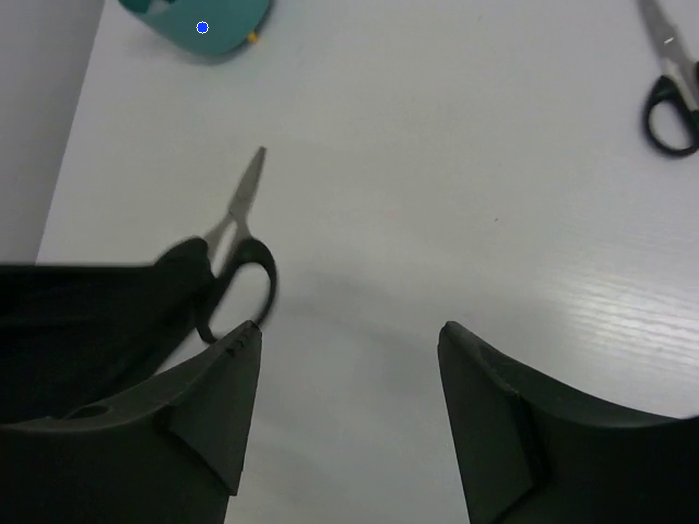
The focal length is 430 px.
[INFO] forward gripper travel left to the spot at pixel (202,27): 36.6 centimeters
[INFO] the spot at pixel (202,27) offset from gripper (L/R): 14.2 centimeters left
